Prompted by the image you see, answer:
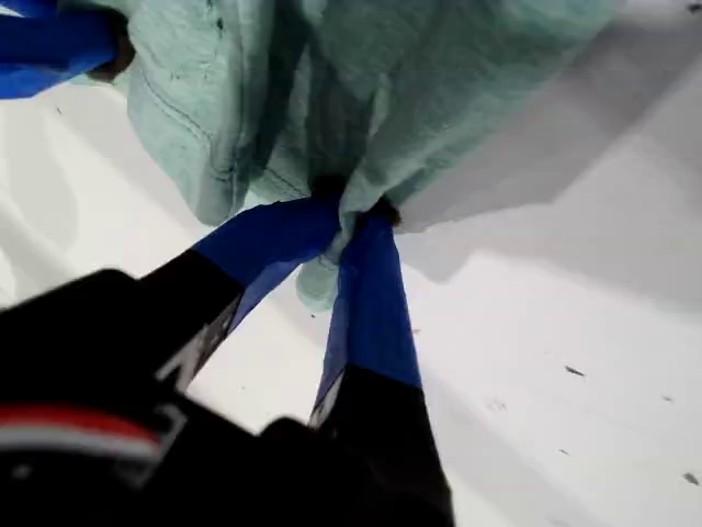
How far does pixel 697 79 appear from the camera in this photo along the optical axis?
0.299ft

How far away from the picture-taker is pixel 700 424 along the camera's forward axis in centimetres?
13.6

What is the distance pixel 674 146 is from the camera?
100 millimetres
